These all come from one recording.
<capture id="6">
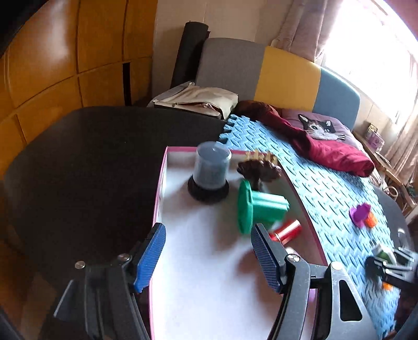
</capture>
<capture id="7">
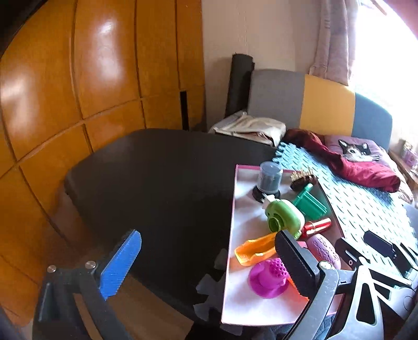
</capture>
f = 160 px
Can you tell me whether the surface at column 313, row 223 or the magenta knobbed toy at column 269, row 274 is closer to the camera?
magenta knobbed toy at column 269, row 274

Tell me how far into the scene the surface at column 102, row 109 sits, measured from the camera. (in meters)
0.612

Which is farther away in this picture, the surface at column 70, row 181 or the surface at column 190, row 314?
surface at column 70, row 181

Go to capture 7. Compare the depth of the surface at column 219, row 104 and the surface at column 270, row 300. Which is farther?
surface at column 219, row 104

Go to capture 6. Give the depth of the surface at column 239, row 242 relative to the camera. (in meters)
0.179

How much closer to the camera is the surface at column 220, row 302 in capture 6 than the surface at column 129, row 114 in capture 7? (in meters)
0.647

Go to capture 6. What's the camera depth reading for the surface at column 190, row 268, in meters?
0.151

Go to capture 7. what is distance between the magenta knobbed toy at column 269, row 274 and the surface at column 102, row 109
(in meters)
0.888

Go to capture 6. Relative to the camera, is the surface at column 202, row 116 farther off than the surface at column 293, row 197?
Yes.

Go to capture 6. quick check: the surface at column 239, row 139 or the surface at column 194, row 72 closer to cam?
surface at column 239, row 139

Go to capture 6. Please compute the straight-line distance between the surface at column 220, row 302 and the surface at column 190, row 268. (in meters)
0.050

